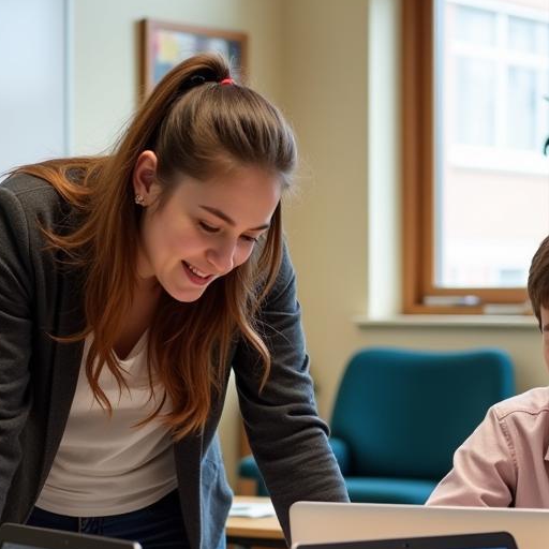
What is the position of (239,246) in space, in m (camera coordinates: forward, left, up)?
(2.01, 0.04, 0.04)

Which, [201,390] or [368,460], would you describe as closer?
[201,390]

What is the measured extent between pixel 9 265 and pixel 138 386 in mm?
246

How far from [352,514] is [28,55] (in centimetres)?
369

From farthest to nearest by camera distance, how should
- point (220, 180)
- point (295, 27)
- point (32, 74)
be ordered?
point (295, 27), point (32, 74), point (220, 180)

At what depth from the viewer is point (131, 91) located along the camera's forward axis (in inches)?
224

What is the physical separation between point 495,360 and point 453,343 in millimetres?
371

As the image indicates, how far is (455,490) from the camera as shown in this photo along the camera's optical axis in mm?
2206

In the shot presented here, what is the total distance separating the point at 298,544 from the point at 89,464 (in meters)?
0.48

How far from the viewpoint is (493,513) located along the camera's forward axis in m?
1.75

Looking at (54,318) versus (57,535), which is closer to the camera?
(57,535)

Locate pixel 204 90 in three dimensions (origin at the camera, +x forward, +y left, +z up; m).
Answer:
(2.05, 0.09, 0.23)

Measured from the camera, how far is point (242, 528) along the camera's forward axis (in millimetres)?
3412

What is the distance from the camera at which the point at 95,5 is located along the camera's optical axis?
5527mm

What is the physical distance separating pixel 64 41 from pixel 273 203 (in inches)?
138

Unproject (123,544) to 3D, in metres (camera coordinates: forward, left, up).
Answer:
(1.49, 0.14, -0.25)

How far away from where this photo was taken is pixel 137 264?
2060 millimetres

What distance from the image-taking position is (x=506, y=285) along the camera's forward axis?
5989 mm

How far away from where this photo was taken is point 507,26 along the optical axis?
6010 mm

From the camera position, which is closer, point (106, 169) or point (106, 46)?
point (106, 169)

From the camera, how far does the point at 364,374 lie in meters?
5.68

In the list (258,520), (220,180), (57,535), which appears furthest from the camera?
(258,520)

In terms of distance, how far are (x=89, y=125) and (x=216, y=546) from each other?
138 inches
